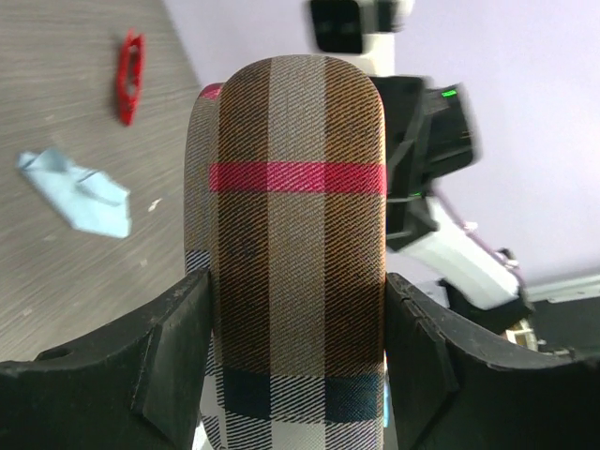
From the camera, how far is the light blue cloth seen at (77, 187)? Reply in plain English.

The depth of the light blue cloth seen at (77, 187) is 43.4 cm.

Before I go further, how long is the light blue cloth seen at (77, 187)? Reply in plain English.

Measured along its longest side, the light blue cloth seen at (77, 187) is about 13.8 cm.

